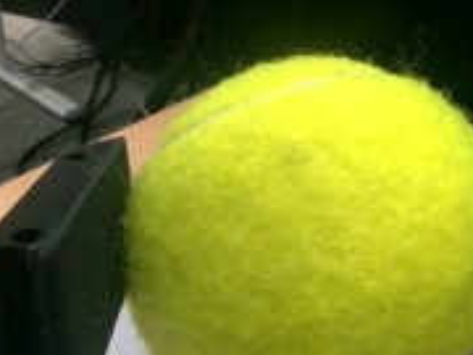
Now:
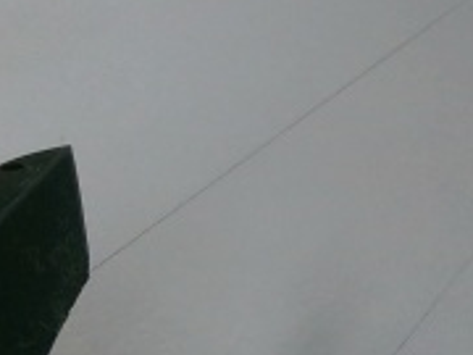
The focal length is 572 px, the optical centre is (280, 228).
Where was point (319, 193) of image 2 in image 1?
out of view
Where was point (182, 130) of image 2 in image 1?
out of view
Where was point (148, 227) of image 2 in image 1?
out of view
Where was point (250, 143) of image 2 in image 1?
out of view
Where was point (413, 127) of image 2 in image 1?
out of view
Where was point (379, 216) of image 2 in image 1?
out of view
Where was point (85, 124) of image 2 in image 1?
out of view
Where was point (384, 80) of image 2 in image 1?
out of view
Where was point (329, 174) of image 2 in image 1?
out of view
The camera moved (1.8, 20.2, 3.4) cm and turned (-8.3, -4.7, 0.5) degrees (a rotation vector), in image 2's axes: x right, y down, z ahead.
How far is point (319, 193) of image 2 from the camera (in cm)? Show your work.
Match in image 1: out of view, so can't triangulate
Depth: about 21.7 cm
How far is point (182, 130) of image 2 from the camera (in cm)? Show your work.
Match in image 1: out of view, so can't triangulate
Depth: about 23.5 cm
